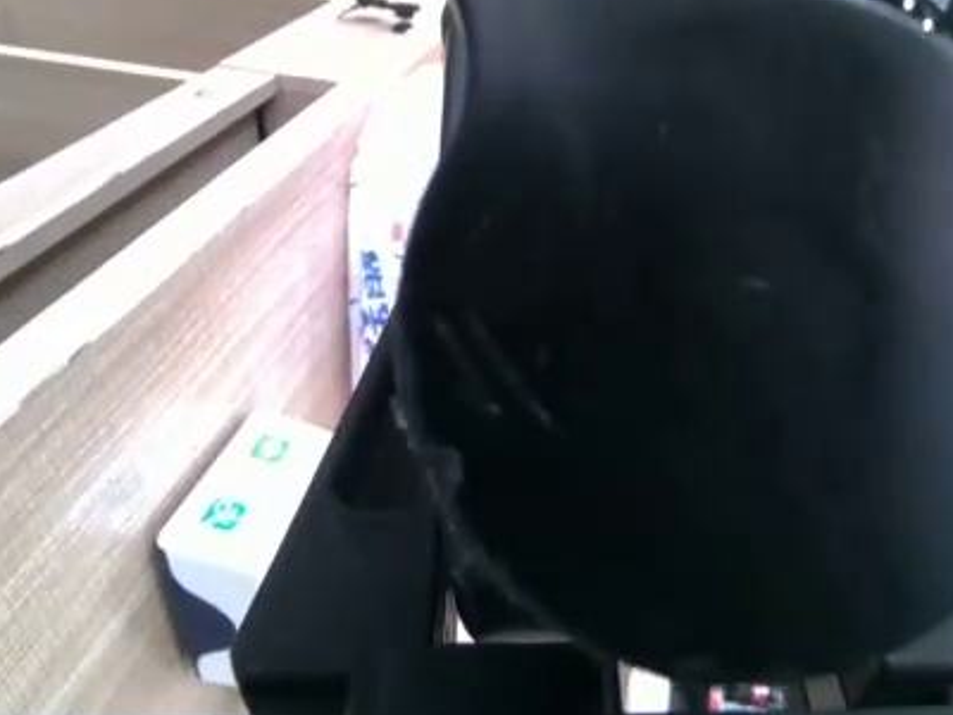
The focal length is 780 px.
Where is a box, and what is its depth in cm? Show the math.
Pixel: (227, 527)
Opposite edges: (182, 648), (272, 414)
Apparent span = √((272 − 182)² + (648 − 414)²) = 251 px
Physical span ≈ 11.9 cm
Depth = focal length × physical span / apparent span = 780 × 11.9 / 251 = 37.0 cm
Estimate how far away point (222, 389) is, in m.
0.41
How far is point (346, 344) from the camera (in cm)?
56.2
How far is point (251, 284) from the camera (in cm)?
41.6
